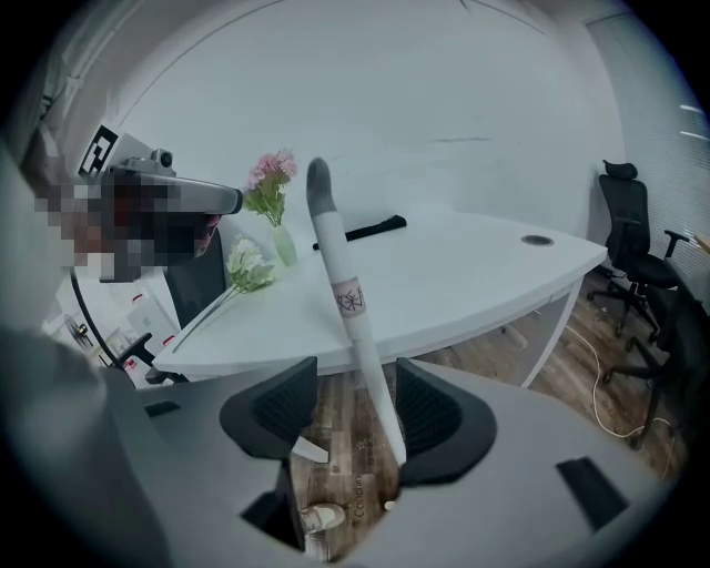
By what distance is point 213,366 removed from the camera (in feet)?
0.56

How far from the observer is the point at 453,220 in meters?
0.51

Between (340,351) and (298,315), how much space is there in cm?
10.2

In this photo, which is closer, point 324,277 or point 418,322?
point 418,322

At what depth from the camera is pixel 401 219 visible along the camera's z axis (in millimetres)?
584

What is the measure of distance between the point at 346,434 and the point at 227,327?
753mm

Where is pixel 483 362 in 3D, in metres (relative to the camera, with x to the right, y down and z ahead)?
(0.716, 0.461, 0.762)

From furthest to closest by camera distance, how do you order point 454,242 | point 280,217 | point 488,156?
1. point 488,156
2. point 280,217
3. point 454,242

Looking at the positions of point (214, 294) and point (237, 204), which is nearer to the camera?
point (237, 204)

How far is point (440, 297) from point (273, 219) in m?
0.48

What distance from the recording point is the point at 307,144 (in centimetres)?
53.9

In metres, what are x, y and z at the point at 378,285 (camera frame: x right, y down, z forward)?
(0.034, 0.008, 0.253)

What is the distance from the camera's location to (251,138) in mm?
503

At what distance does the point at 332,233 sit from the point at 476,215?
61.9cm

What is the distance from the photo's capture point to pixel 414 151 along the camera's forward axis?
560mm

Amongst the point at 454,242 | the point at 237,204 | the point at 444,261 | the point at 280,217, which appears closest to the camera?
the point at 237,204

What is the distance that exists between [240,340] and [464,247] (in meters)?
0.41

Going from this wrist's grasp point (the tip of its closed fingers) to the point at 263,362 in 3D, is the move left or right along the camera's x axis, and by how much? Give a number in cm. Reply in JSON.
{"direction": "left", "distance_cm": 9.6}

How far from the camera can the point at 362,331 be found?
130mm

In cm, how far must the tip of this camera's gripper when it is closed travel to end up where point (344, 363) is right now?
6.4

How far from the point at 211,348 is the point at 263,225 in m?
0.60

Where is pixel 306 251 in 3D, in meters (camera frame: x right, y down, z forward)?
(-0.199, -0.118, 0.657)

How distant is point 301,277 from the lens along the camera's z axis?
1.240ft

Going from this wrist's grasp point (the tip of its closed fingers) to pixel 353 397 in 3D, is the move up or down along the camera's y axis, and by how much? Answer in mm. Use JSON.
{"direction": "down", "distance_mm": 580}

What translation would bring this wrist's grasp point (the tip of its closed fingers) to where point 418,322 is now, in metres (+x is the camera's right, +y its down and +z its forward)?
(0.070, -0.011, 0.056)

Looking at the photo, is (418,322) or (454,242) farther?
(454,242)

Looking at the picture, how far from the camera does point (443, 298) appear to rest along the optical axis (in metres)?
0.18
